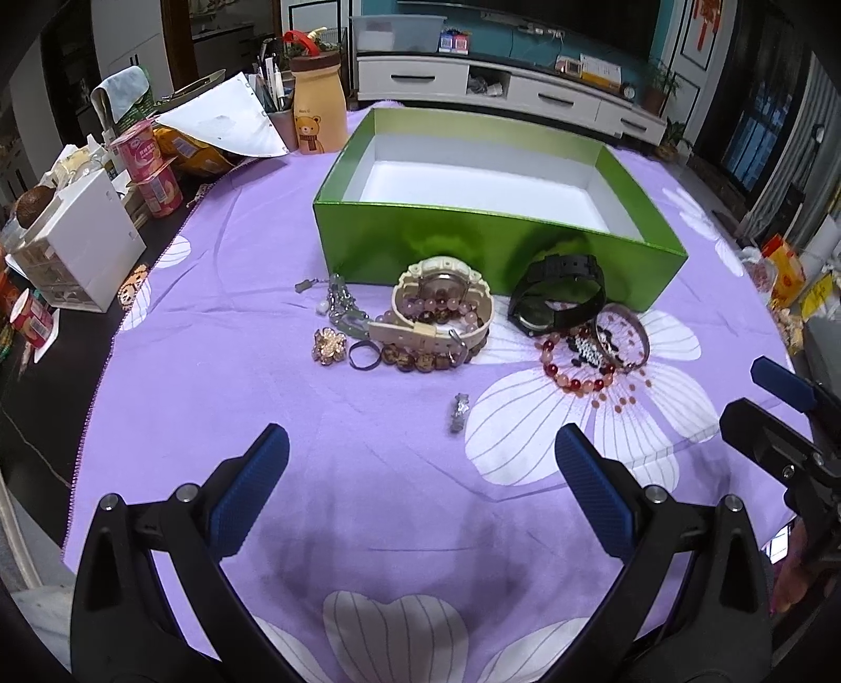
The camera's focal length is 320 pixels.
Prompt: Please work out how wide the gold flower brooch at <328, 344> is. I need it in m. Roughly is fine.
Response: ~0.02 m

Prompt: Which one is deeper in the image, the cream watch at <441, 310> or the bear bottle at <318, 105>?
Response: the bear bottle

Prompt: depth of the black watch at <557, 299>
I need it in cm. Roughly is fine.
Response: ~24 cm

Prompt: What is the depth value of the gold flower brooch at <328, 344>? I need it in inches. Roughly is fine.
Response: ~8 in

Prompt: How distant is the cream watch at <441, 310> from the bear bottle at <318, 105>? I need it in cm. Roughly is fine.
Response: ~31 cm

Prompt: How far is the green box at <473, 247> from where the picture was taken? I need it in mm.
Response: ~202 mm

